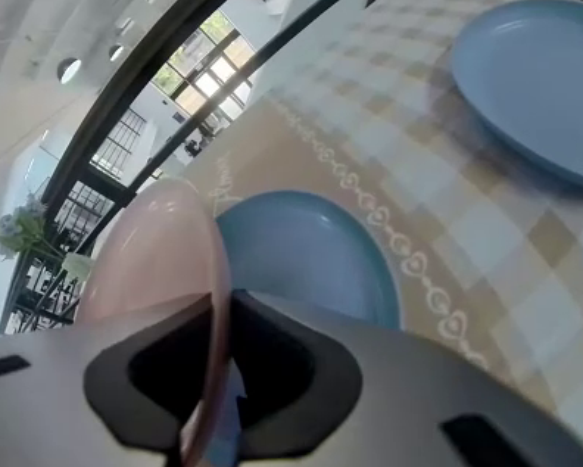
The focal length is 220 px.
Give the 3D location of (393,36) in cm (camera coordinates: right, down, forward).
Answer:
(18.6, -29.4, 27.3)

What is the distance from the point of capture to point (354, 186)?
0.23m

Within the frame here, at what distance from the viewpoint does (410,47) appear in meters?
0.25

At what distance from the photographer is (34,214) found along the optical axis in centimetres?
27.6

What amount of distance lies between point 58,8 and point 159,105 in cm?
481.7

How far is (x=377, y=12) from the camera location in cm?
31.7

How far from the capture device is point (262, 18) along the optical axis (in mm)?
5153

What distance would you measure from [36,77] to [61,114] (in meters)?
1.07

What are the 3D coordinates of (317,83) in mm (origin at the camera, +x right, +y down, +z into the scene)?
(56, -245, 329)

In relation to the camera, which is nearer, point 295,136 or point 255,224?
point 255,224

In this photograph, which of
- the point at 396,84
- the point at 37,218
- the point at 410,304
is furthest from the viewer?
the point at 37,218

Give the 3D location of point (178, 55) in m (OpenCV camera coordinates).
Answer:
(-3.392, -5.767, 5.116)

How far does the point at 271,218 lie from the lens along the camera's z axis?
0.24 m

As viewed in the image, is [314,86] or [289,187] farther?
[314,86]

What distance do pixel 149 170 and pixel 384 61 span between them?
2.144ft

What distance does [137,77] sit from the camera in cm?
35.0

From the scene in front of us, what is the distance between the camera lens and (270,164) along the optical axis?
0.31 metres

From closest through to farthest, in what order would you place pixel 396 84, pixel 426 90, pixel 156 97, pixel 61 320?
pixel 426 90 → pixel 396 84 → pixel 61 320 → pixel 156 97

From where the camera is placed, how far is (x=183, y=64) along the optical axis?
17.801 feet

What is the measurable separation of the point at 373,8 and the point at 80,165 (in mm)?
867

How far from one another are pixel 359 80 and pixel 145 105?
337.05 inches

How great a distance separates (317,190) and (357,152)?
61 millimetres

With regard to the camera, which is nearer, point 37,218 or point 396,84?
point 396,84
